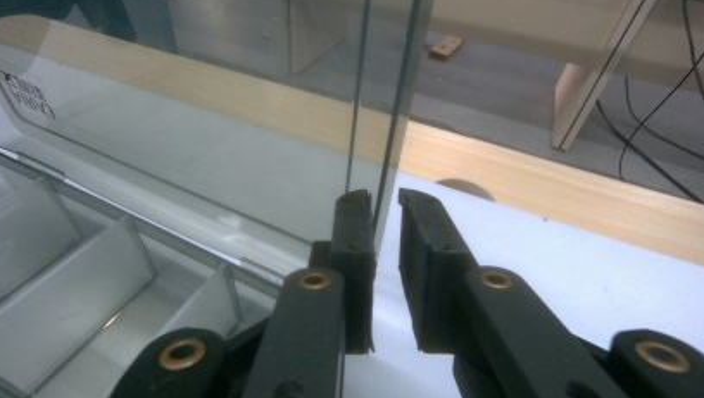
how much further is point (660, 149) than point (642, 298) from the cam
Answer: 1340 mm
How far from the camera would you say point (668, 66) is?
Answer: 1155 mm
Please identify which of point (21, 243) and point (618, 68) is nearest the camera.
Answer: Point (21, 243)
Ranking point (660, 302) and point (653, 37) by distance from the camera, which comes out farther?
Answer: Point (653, 37)
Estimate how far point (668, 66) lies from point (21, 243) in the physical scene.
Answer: 1563 mm
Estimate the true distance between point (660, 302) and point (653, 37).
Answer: 1324 mm
